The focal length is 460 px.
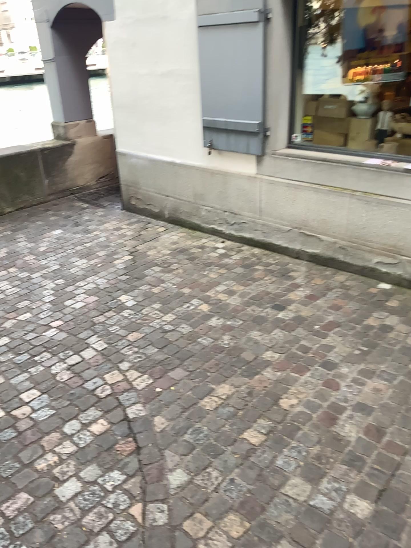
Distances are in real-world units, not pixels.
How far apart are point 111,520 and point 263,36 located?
3233mm

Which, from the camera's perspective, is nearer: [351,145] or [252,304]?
[252,304]

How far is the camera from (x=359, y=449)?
6.35 ft

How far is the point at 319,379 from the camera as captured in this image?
94.7 inches

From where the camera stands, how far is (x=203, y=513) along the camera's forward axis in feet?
5.56

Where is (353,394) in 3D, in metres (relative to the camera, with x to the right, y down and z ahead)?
(0.74, 0.63, 2.28)

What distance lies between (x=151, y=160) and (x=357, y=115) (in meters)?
2.08

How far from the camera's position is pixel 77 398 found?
2.39 metres

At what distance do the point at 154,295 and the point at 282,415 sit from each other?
5.15 ft

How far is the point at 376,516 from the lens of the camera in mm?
1642

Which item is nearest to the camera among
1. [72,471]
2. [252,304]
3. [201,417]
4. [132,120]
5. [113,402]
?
[72,471]

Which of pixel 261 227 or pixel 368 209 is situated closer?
pixel 368 209

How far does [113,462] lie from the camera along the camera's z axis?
1.96m

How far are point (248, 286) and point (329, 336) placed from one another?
86 cm

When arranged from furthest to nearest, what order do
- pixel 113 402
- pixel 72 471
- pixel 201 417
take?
pixel 113 402, pixel 201 417, pixel 72 471

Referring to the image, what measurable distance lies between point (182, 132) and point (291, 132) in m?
1.05

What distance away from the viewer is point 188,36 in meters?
3.90

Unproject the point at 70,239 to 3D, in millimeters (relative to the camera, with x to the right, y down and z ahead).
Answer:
(-1375, -290, 4672)

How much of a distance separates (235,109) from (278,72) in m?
0.43

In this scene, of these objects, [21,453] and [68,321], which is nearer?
[21,453]

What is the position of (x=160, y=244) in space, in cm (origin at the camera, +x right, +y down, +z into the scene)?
(-43, -23, 444)

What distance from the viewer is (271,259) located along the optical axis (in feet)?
12.9

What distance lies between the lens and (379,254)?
11.0ft
